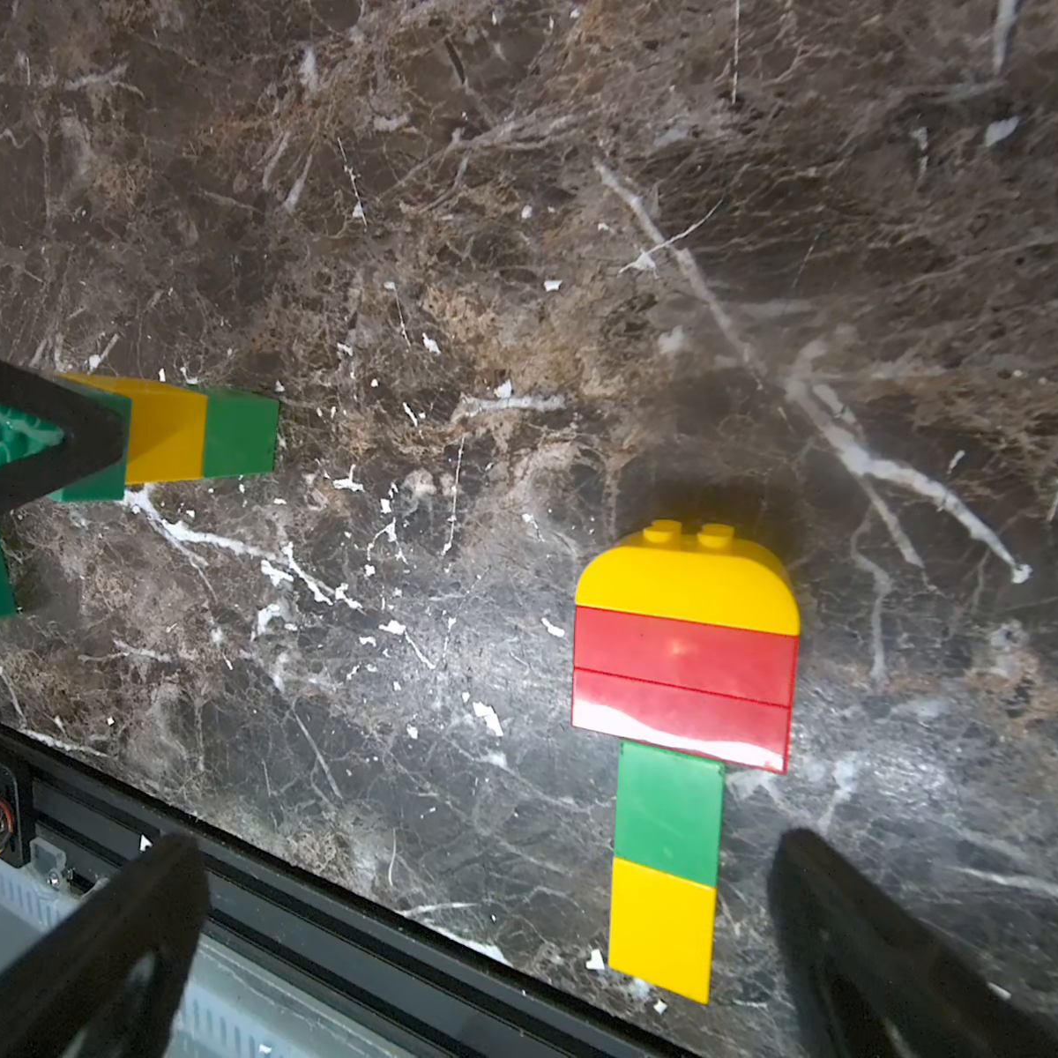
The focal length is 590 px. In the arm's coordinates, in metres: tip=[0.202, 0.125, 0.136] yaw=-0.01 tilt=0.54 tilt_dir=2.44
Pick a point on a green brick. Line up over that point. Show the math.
Green brick: at (666, 810)
Spot straight below the gripper: (626, 664)
Gap right in the image ≈ 0.014 m
Gap up in the image ≈ -0.043 m
Image right, in the arm's axes = (cos(yaw), sin(yaw)) = (cos(-0.01), sin(-0.01)) = (1.000, -0.010)
Image up, in the arm's axes = (-sin(yaw), cos(yaw)) = (0.010, 1.000)
Move = gap right × image right + gap up × image up = 0.014 × (1.000, -0.010) + (-0.043) × (0.010, 1.000) = (0.014, -0.043) m
New position = tip + move = (0.202, 0.125) + (0.014, -0.043) = (0.216, 0.082) m
Length of the move = √(0.014² + (-0.043)²) = 0.045 m
Lined up to begin with (within 0.02 m)? 0.045 ≥ 0.02, so no
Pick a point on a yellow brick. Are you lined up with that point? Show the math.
Yellow brick: at (659, 926)
Spot straight below the gripper: (626, 664)
Gap right in the image ≈ 0.014 m
Gap up in the image ≈ -0.080 m
Image right, in the arm's axes = (cos(yaw), sin(yaw)) = (cos(-0.01), sin(-0.01)) = (1.000, -0.010)
Image up, in the arm's axes = (-sin(yaw), cos(yaw)) = (0.010, 1.000)
Move = gap right × image right + gap up × image up = 0.014 × (1.000, -0.010) + (-0.080) × (0.010, 1.000) = (0.013, -0.080) m
New position = tip + move = (0.202, 0.125) + (0.013, -0.080) = (0.215, 0.045) m
Length of the move = √(0.013² + (-0.080)²) = 0.081 m
Lined up (within 0.02 m)? 0.081 ≥ 0.02, so no
